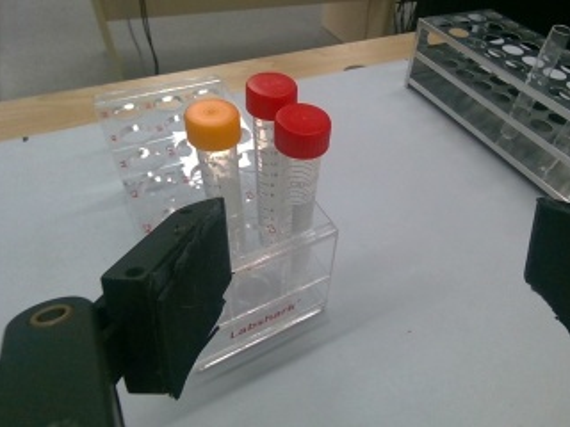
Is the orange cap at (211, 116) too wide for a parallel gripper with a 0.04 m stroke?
no

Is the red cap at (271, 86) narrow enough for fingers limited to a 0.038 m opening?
yes

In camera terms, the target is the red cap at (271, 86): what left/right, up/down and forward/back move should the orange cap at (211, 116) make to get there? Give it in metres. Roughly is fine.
0.02 m right, 0.01 m up, 0.01 m forward

